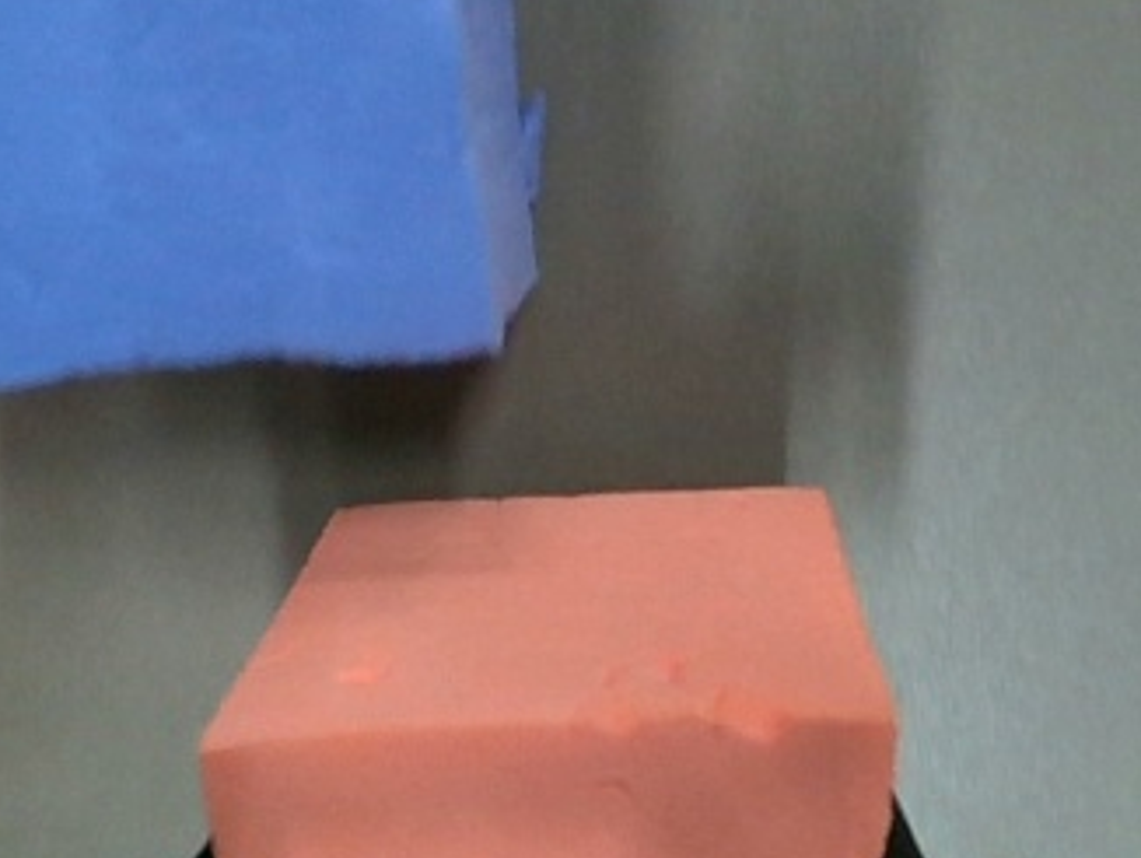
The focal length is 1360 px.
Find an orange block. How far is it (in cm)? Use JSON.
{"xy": [544, 761], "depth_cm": 11.7}
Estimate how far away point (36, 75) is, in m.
0.126
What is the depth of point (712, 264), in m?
0.188
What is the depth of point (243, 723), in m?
0.119
